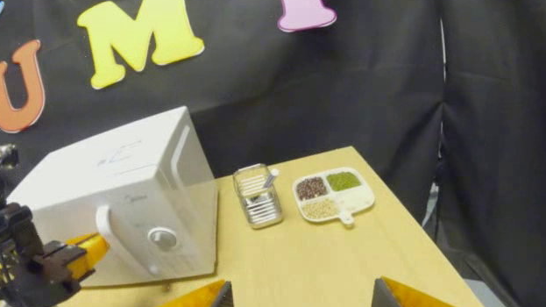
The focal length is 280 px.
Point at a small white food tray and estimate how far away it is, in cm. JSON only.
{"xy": [325, 203], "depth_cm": 58.4}
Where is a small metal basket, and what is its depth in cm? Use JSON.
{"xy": [258, 198], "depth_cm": 56.3}
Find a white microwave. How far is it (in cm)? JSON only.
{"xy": [123, 185], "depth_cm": 32.2}
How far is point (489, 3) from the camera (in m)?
0.441
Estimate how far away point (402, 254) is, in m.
0.435
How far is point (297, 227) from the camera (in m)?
0.549
